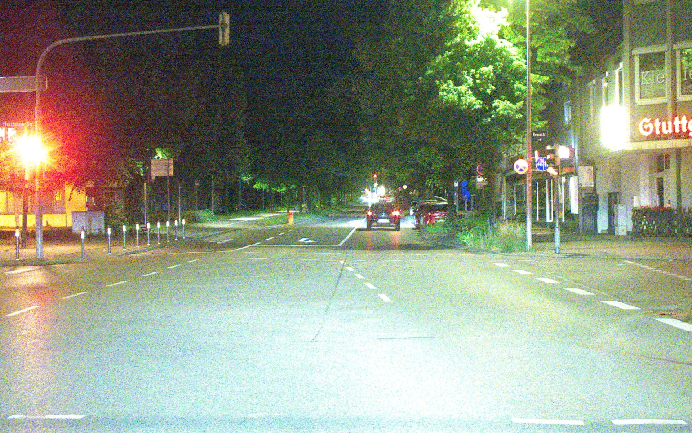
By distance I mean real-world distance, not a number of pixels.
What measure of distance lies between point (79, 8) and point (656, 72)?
100.0 feet

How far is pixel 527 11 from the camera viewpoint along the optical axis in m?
40.4

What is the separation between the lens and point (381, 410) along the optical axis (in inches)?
352

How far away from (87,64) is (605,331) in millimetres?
49367

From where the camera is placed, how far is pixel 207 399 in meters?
9.51

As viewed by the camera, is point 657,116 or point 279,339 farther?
point 657,116

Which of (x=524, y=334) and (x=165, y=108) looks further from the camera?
(x=165, y=108)

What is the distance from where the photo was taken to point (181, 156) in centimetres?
6148

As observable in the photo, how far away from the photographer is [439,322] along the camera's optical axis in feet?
51.1

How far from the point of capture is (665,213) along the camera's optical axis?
39.5m

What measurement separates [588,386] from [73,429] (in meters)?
4.37

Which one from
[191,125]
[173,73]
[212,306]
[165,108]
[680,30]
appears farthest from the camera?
[191,125]

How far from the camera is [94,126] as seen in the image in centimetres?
5727

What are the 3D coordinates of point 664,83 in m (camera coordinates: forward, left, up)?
(40.03, -10.39, 4.13)

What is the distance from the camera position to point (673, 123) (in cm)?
3937

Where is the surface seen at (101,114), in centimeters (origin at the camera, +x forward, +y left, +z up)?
(5685, 1115, 443)

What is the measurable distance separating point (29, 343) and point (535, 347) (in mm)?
5282

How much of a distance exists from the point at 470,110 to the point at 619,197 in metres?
10.8

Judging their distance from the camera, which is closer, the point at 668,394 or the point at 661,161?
the point at 668,394

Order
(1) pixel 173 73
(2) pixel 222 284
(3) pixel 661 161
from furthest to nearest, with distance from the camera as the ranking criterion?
(1) pixel 173 73, (3) pixel 661 161, (2) pixel 222 284

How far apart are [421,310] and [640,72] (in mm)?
25276

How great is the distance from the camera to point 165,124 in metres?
60.4

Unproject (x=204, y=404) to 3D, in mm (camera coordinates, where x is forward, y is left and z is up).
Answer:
(9185, 1034, -1417)
